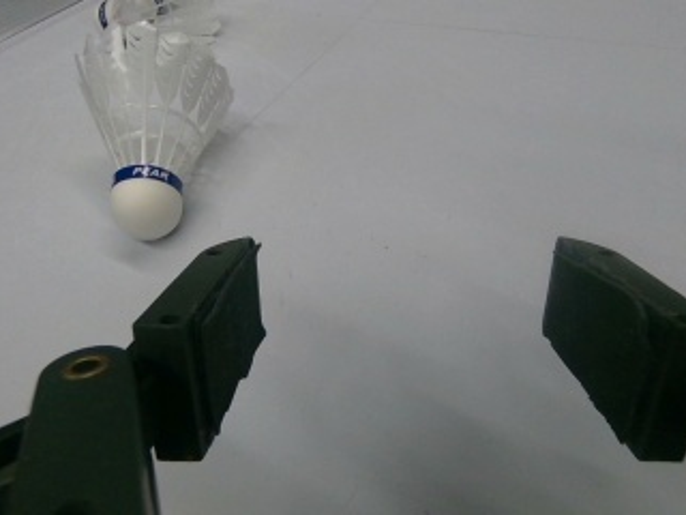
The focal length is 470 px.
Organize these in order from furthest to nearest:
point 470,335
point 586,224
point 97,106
point 97,106 → point 586,224 → point 470,335

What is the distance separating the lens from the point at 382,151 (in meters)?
0.20

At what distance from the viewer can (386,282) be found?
157mm

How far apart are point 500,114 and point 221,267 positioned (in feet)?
0.56

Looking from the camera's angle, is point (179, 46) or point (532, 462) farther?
point (179, 46)

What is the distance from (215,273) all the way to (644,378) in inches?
2.78

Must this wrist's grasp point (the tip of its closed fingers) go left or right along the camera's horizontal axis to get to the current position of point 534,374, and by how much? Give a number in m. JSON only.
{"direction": "right", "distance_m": 0.039}

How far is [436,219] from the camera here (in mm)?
172

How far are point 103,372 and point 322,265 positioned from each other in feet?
0.34

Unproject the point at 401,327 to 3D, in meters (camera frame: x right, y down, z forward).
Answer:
(0.019, 0.022, 0.144)

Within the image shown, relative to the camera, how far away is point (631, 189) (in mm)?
170

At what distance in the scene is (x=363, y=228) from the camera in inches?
6.88

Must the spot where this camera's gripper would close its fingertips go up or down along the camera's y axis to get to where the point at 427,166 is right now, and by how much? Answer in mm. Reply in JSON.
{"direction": "up", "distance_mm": 45}

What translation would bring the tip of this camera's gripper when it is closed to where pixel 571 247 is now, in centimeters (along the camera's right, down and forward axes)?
(3.0, -0.8, -2.3)

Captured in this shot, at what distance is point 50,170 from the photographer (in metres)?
0.23

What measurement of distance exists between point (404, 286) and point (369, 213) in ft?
0.12

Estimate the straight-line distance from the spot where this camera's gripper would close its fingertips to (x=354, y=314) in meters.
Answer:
0.04

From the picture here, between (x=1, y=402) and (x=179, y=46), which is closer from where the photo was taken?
(x=1, y=402)

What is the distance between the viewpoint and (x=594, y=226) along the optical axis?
0.16 metres

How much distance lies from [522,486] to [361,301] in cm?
7.0

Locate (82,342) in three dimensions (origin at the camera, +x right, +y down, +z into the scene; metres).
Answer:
(-0.086, 0.028, 0.159)

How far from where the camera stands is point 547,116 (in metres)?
0.21

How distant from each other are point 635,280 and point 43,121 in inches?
11.61

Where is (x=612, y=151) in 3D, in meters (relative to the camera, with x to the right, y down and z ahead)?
(0.111, -0.044, 0.185)

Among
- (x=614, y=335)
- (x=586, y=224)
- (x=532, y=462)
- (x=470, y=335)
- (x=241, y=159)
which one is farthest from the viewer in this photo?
(x=241, y=159)

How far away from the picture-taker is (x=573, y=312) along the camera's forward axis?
0.09 m
